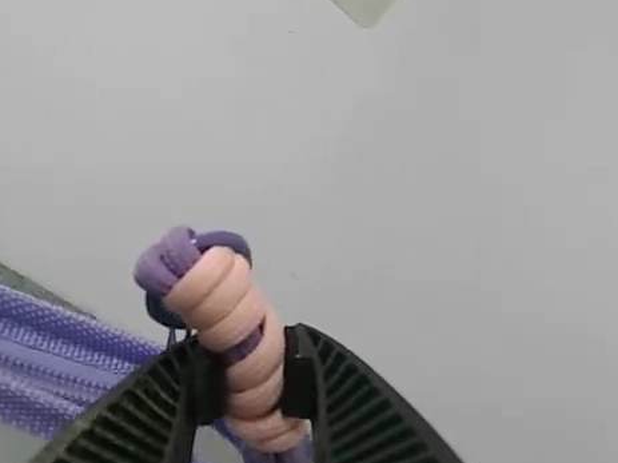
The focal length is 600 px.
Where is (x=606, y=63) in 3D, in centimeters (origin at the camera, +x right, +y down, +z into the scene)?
(23.4, -13.2, 47.8)

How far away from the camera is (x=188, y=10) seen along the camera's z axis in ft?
1.49

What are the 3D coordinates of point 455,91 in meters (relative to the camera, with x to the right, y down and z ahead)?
(0.116, -0.111, 0.478)

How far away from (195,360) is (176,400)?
0.035 feet

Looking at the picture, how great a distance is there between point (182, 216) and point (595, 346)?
1.226ft

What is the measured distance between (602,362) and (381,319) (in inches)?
7.88

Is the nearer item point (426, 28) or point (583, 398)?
point (426, 28)

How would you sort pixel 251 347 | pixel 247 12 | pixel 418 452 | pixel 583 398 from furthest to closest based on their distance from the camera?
1. pixel 583 398
2. pixel 247 12
3. pixel 251 347
4. pixel 418 452

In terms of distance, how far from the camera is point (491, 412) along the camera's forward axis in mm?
543

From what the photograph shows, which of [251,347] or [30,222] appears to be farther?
[30,222]

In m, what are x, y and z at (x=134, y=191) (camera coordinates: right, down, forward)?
(-0.141, -0.032, 0.484)

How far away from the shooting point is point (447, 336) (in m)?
0.53

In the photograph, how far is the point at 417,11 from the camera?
462 millimetres

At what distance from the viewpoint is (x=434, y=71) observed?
1.553ft

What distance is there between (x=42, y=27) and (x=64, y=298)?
0.710ft

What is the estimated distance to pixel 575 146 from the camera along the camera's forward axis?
1.610 feet

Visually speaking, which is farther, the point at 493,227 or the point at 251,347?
the point at 493,227

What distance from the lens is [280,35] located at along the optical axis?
1.512 feet

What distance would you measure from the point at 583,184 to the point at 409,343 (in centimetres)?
19.6

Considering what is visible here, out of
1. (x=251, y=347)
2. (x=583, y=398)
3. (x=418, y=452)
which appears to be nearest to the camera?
(x=418, y=452)

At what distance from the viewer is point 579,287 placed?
517mm

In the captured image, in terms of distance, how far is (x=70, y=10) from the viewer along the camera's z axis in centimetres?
44.9

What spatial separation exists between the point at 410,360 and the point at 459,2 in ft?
0.98
